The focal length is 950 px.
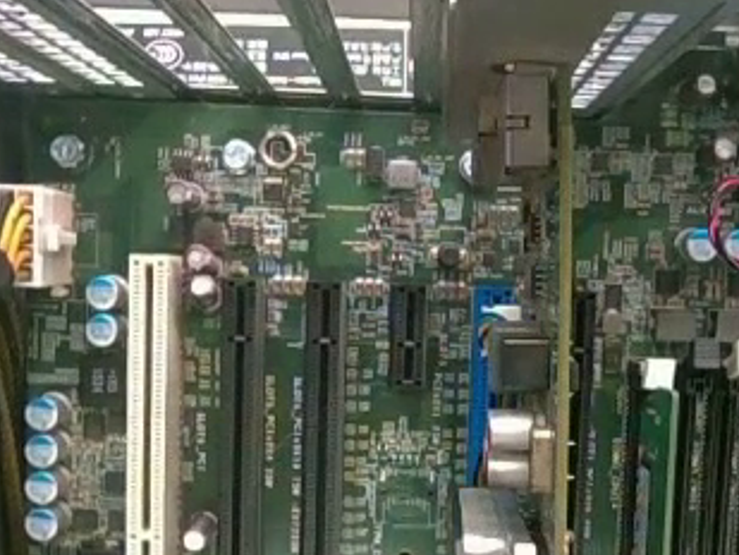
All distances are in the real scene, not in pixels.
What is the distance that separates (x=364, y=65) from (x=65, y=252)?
0.090 m

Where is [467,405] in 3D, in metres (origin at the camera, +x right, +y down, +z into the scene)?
(0.025, 0.032, 0.235)

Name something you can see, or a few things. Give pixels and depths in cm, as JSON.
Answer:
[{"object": "motherboard", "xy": [367, 484], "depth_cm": 23.7}]

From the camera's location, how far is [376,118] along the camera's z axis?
237mm

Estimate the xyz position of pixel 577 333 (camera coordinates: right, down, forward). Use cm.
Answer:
(5.2, 1.4, 23.0)

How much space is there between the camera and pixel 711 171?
23.1 cm

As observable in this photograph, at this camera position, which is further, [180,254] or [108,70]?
[180,254]

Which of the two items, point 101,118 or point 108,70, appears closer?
point 108,70

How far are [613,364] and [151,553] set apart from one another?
0.122 metres

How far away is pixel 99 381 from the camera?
0.237 meters

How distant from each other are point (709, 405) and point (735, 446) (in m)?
0.013

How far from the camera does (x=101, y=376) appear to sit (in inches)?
9.33

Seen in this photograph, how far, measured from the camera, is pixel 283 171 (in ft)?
0.782

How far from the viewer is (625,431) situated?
23.1 cm

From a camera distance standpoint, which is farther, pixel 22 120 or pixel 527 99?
pixel 22 120

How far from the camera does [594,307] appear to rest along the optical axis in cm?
22.9

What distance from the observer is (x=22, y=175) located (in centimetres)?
24.2

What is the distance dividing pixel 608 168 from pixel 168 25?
0.114 meters
